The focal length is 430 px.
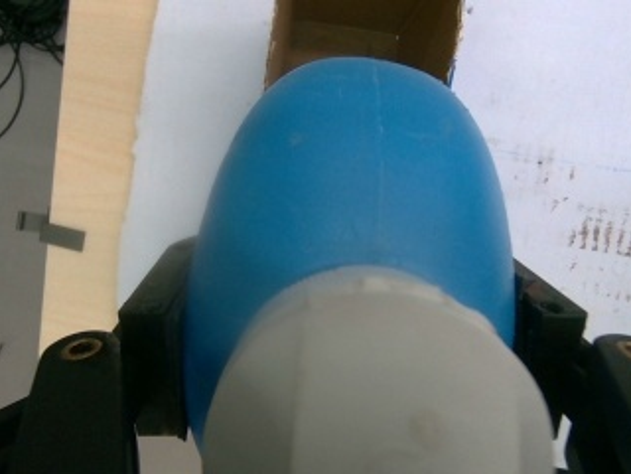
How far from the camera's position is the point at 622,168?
1.350ft

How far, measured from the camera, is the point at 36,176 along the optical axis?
40.85 inches

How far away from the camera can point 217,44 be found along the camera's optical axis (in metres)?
0.391

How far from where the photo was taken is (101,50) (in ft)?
1.297

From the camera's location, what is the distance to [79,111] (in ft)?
1.324

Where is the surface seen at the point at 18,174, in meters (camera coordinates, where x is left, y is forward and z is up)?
(0.755, 1.035, 0.158)

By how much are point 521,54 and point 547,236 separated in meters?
0.168

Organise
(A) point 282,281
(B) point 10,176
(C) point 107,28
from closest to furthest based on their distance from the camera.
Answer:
(A) point 282,281 → (C) point 107,28 → (B) point 10,176

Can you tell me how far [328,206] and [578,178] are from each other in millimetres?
422

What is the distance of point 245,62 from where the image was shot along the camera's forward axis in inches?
15.50

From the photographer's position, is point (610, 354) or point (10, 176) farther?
point (10, 176)

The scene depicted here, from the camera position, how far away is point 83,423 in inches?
2.07

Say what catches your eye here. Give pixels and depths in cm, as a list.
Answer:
- bottle [353, 188]: 6.9 cm
- box [363, 32]: 38.0 cm

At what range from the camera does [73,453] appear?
48mm

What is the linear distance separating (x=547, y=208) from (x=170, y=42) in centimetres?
38.4

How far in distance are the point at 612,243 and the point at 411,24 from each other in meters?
0.281

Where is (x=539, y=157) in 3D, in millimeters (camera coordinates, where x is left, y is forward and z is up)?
(-205, 407, 74)

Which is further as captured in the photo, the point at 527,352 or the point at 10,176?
the point at 10,176
